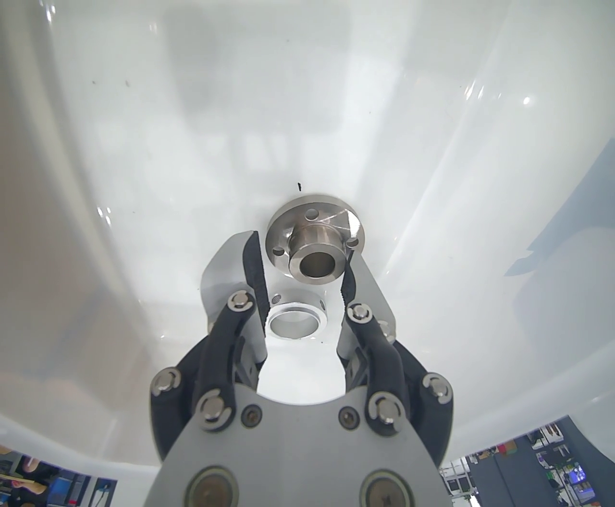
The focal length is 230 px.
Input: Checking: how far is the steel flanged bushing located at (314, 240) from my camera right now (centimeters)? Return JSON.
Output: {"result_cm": 11.4}
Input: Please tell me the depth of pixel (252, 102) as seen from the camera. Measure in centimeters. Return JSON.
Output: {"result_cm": 9.4}
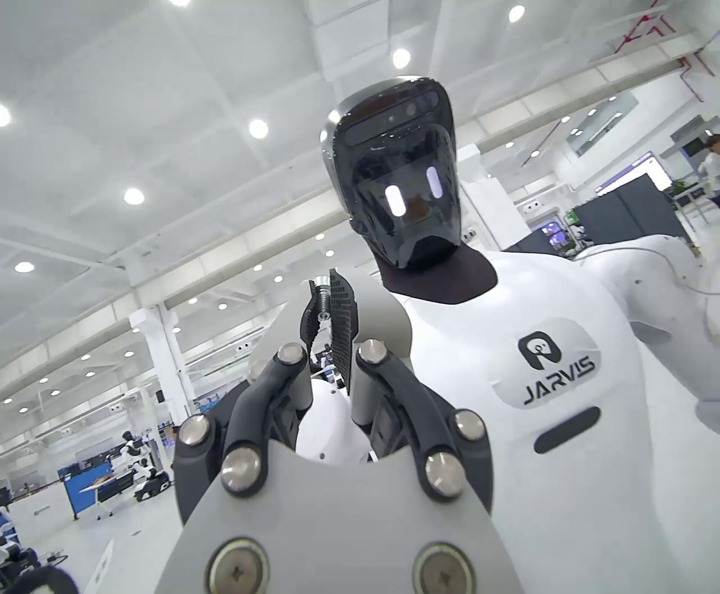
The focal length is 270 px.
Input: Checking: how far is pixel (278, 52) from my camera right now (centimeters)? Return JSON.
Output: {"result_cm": 309.7}
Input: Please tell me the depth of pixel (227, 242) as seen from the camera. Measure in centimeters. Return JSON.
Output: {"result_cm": 543.7}
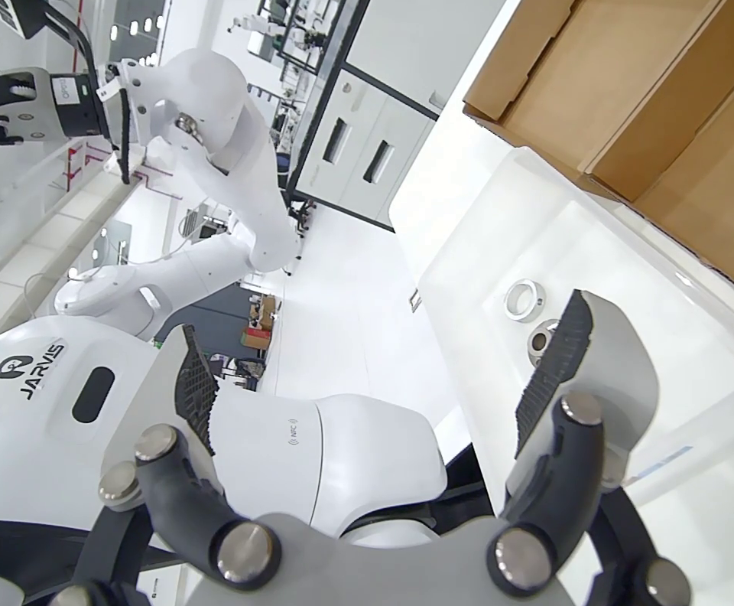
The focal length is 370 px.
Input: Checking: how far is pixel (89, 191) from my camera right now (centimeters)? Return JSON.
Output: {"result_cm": 578.7}
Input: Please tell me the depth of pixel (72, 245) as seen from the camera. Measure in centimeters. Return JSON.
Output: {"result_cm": 544.6}
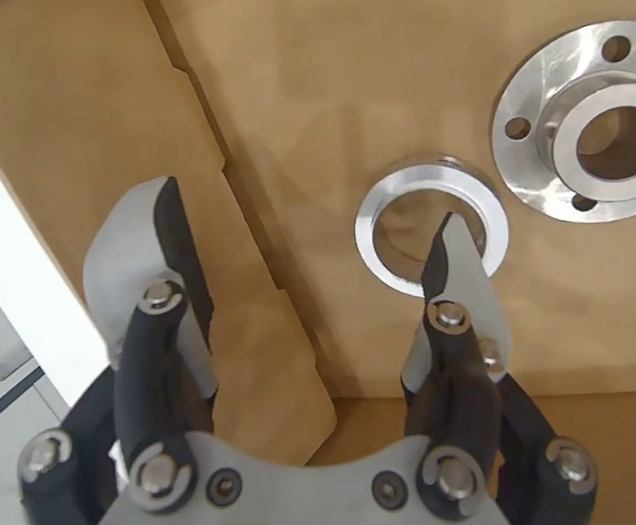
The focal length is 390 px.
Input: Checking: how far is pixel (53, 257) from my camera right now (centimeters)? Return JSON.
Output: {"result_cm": 11.3}
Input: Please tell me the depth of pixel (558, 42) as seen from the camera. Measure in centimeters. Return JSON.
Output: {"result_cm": 9.6}
